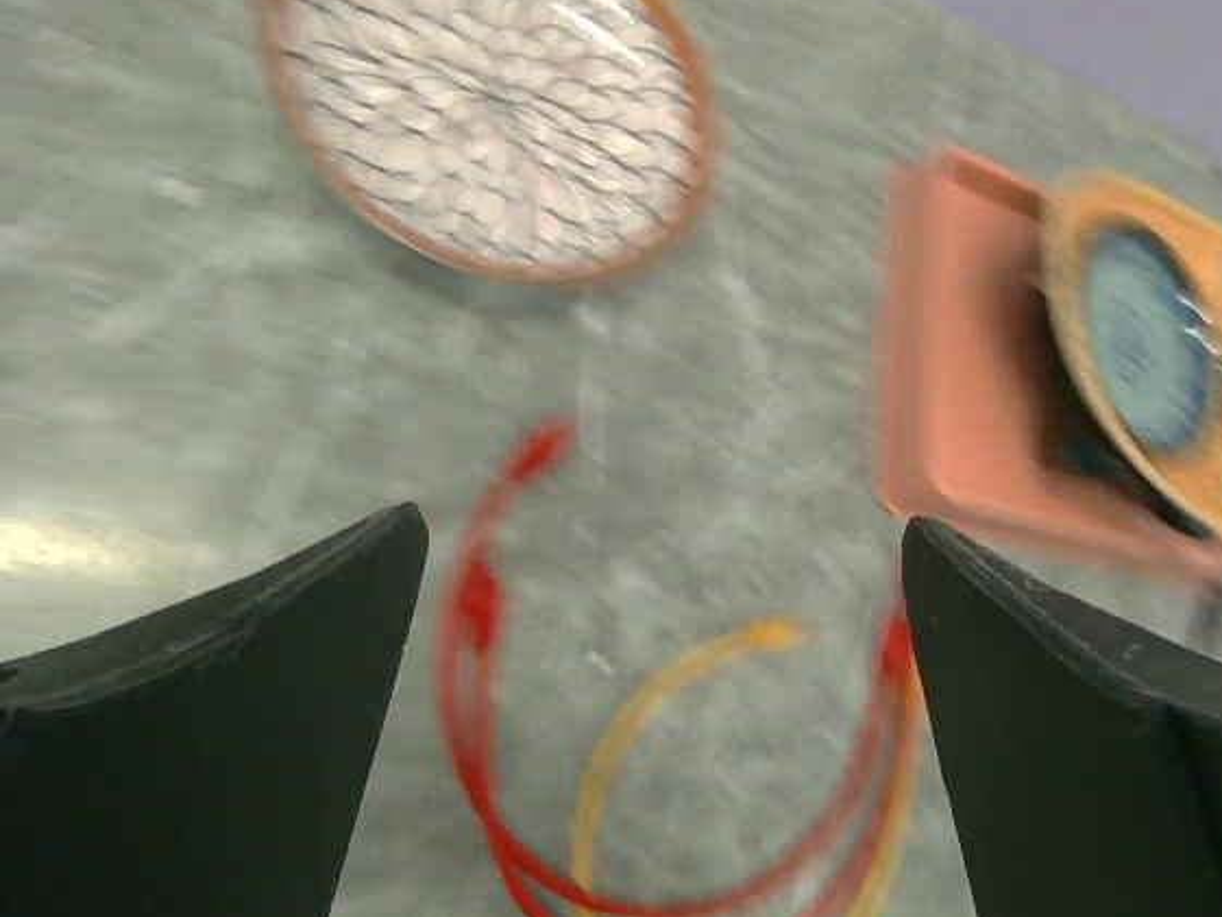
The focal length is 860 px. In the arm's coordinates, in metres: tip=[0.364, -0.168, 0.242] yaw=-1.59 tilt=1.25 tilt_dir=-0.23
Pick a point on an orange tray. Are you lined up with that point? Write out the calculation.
Orange tray: at (970, 423)
Going straight down, the gripper lands at: (384, 620)
Error right in the image ≈ 0.314 m
Error up in the image ≈ 0.128 m
Image right, in the arm's axes = (cos(yaw), sin(yaw)) = (cos(-1.59), sin(-1.59)) = (-0.019, -1.000)
Image up, in the arm's axes = (-sin(yaw), cos(yaw)) = (1.000, -0.019)
Move = error right * image right + error up * image up = 0.314 * (-0.019, -1.000) + 0.128 * (1.000, -0.019) = (0.122, -0.316) m
Target = tip + move = (0.364, -0.168) + (0.122, -0.316) = (0.486, -0.484) m
Length of the move = sqrt(0.122^2 + (-0.316)^2) = 0.339 m
Lined up (within 0.02 m)? 0.339 >= 0.02, so no
